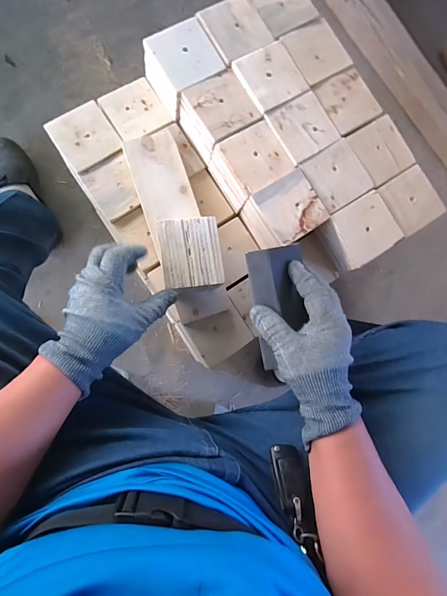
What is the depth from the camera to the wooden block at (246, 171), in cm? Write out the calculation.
Edge pixels: (215, 180), (278, 140)
Actual size parallel to the image plane: about 12.0 cm
Size in the image = sqrt((278 - 215)^2 + (180 - 140)^2) = 75 px
Focal length: about 330 px
Distance = focal length * actual size / size in the image = 330 * 12.0 / 75 = 52.8 cm
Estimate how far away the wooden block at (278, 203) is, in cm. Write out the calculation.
Edge pixels: (250, 231), (315, 192)
Actual size parallel to the image plane: about 12.3 cm
Size in the image = sqrt((315 - 250)^2 + (231 - 192)^2) = 76 px
Distance = focal length * actual size / size in the image = 330 * 12.3 / 76 = 53.4 cm
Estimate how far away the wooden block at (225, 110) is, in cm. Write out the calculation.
Edge pixels: (185, 133), (246, 91)
Actual size parallel to the image plane: about 11.9 cm
Size in the image = sqrt((246 - 185)^2 + (133 - 91)^2) = 74 px
Distance = focal length * actual size / size in the image = 330 * 11.9 / 74 = 53.1 cm
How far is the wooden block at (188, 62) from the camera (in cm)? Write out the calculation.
Edge pixels: (194, 17), (174, 120)
Actual size parallel to the image plane: about 16.8 cm
Size in the image = sqrt((194 - 174)^2 + (120 - 17)^2) = 105 px
Distance = focal length * actual size / size in the image = 330 * 16.8 / 105 = 52.8 cm
